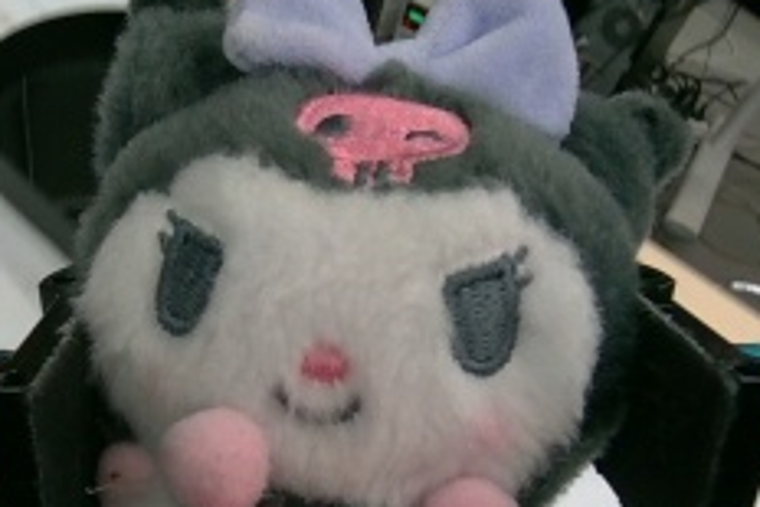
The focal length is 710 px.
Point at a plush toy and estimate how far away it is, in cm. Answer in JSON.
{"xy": [365, 220], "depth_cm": 7.7}
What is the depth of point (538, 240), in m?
0.079
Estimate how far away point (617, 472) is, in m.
0.098
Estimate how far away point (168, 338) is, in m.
0.080
